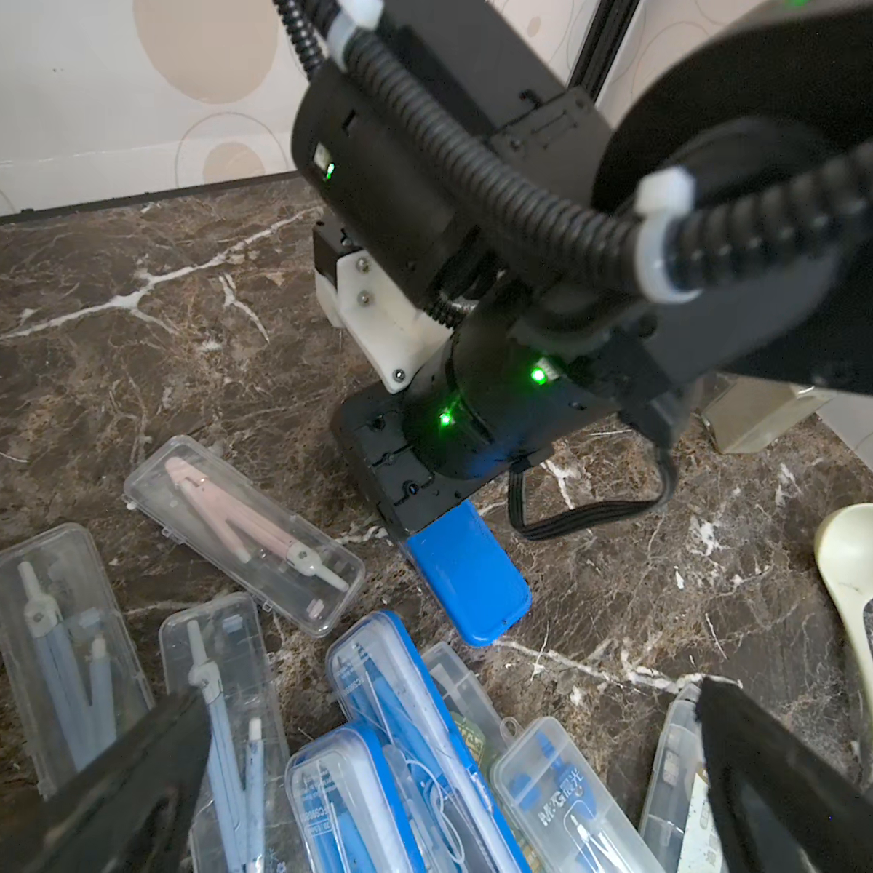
[request] Quick one: fingertip distance to the labelled case at column 81, row 692?
[reply] About 22.2 cm
[request] Side of the blue case at column 479, row 586 with respect to the end effector: left or right?
[reply] Right
[request] How far ahead of the fingertips is the blue case at column 479, row 586, measured along the gripper's pointing direction?
[reply] About 15.2 cm
